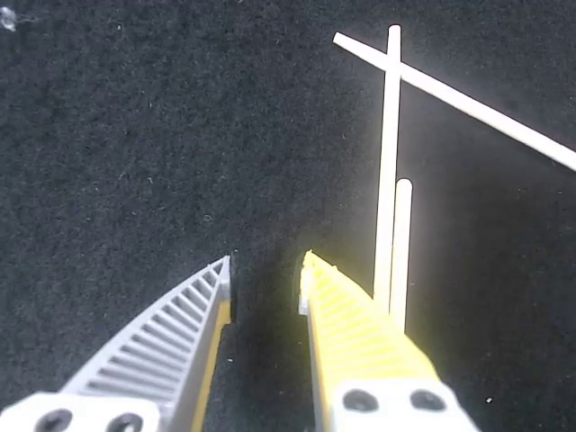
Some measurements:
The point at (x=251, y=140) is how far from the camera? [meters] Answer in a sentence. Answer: The distance from the camera to the point at (x=251, y=140) is 0.160 meters.
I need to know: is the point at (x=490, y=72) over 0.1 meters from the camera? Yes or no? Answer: yes
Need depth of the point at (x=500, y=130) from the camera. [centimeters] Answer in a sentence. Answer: The point at (x=500, y=130) appears at a camera distance of 16.5 centimeters.
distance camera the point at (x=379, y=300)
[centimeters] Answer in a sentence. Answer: In this image, the depth of the point at (x=379, y=300) is roughly 14.9 centimeters.
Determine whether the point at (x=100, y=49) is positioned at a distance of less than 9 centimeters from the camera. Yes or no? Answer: no
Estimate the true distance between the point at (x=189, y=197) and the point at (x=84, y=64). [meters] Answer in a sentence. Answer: The vector from the point at (x=189, y=197) to the point at (x=84, y=64) has a length of 0.070 meters.
